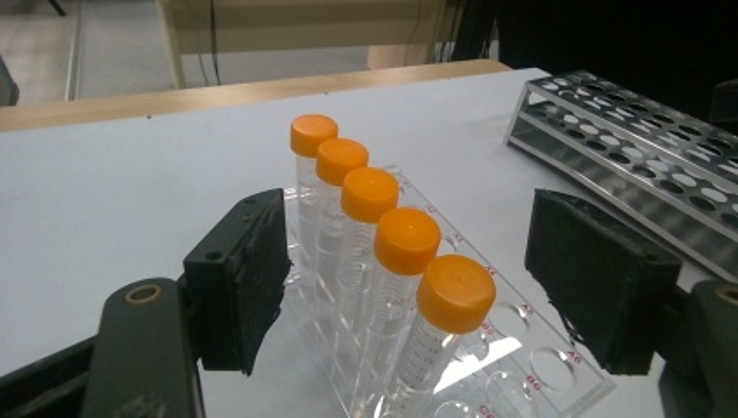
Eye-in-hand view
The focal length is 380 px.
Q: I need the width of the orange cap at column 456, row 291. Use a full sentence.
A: A gripper closing on the orange cap at column 456, row 291 needs an opening of about 0.7 in.
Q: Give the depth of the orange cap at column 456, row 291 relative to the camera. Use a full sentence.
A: From the lens, the orange cap at column 456, row 291 is about 4.0 in away.
